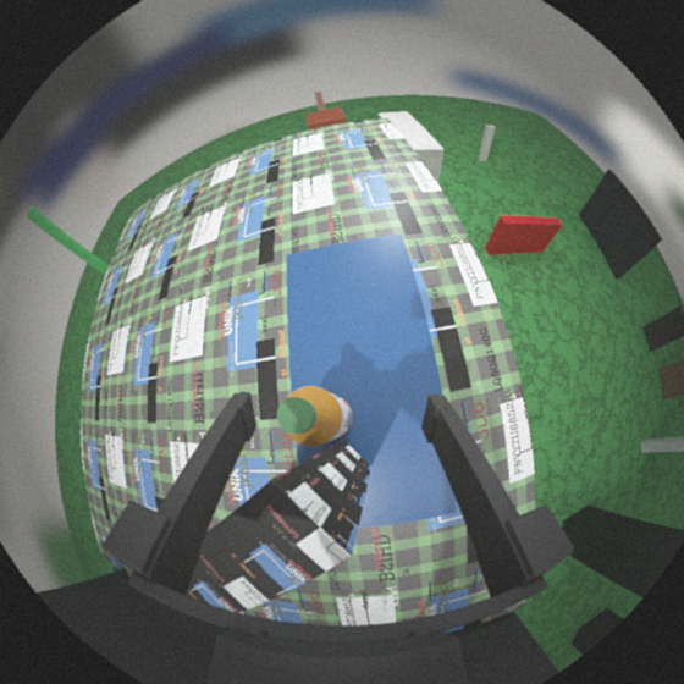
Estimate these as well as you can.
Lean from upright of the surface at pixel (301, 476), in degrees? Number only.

0

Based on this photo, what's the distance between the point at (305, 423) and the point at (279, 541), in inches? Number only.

4

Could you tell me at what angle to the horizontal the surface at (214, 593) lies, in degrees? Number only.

0

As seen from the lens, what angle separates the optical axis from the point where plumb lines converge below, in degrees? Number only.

20

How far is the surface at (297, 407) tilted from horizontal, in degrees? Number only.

0

